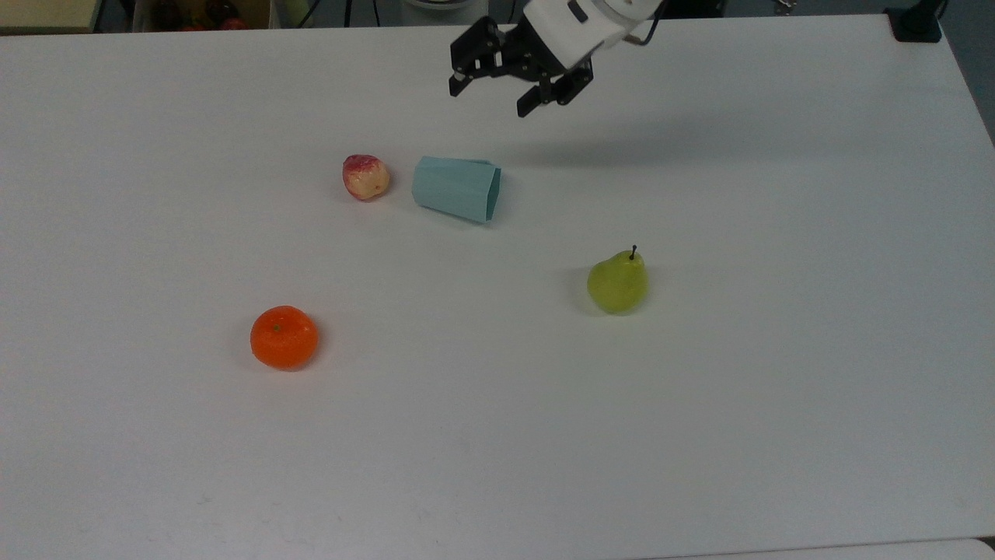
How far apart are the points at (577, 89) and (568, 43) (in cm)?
17.2
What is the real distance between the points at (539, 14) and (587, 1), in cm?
4.6
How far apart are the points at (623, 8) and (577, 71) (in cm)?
14.7
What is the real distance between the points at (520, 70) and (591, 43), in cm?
12.6
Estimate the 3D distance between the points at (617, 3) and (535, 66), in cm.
13.9
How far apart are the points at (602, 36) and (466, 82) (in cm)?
18.1
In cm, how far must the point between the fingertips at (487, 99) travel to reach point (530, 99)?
5.0
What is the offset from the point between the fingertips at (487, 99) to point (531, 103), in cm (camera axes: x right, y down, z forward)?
5.0, 0.5, 0.1
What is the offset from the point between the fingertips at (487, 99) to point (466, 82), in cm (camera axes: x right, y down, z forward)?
-2.1, -0.5, -5.1
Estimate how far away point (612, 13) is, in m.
0.604
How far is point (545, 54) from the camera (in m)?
0.669
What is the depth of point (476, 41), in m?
0.681
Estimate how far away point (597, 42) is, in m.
0.604
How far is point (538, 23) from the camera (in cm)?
59.4
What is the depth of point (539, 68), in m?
0.723
